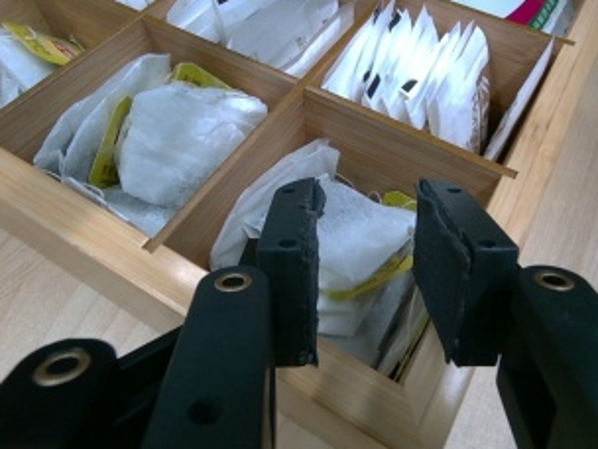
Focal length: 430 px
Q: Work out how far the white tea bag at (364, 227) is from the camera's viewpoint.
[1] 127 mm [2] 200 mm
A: [1] 127 mm
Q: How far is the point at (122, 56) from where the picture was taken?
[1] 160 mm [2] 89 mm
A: [1] 160 mm
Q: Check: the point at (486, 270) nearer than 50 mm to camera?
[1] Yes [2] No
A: [2] No
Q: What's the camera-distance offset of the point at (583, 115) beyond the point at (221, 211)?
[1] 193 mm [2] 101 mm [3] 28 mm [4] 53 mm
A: [2] 101 mm
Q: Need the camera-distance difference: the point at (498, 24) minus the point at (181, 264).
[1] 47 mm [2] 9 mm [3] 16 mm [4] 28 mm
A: [1] 47 mm
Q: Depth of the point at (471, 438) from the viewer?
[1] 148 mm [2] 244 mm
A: [1] 148 mm
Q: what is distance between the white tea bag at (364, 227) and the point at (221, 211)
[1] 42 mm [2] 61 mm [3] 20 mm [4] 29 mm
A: [1] 42 mm
